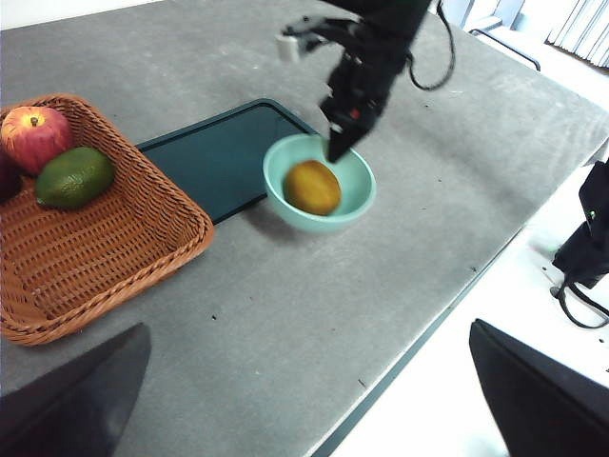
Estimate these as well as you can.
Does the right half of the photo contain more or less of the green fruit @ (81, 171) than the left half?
less
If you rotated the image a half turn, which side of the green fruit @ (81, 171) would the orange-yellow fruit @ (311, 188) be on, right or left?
left
